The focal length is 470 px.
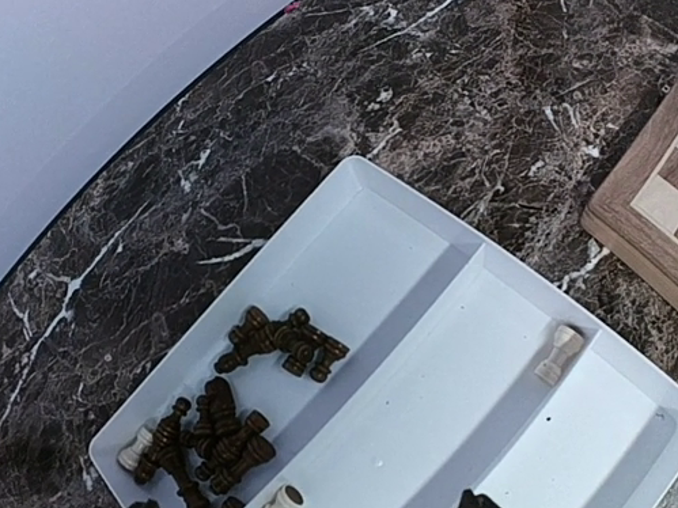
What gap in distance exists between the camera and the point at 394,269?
292 mm

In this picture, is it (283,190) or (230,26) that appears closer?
(283,190)

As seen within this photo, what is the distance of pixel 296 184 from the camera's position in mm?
343

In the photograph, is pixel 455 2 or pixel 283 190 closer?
pixel 283 190

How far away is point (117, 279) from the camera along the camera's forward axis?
35.2 cm

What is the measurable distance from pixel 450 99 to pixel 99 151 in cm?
33.9

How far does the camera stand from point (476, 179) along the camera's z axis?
307 mm

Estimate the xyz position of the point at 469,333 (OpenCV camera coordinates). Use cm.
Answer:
(7.7, 4.6, 26.4)

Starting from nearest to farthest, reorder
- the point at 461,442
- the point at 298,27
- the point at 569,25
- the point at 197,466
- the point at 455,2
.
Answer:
the point at 461,442, the point at 197,466, the point at 569,25, the point at 455,2, the point at 298,27

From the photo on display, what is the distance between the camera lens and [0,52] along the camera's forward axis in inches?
11.65

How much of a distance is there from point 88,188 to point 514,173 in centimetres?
37.8

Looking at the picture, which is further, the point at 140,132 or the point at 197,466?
the point at 140,132

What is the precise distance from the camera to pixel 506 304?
0.26 meters

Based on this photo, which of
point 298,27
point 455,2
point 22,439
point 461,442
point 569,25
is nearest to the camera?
point 461,442

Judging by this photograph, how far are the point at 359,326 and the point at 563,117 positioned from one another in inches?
8.42

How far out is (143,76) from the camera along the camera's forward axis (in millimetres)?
412

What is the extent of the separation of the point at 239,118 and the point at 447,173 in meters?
0.19

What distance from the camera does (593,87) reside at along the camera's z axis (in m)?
0.31

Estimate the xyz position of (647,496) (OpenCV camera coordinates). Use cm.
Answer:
(16.8, 12.4, 18.8)

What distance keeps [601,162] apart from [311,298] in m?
0.22

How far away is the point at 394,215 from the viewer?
307 millimetres

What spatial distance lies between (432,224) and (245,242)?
5.29 inches

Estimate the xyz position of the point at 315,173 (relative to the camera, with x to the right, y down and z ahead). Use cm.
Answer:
(-1.7, -6.0, 34.2)
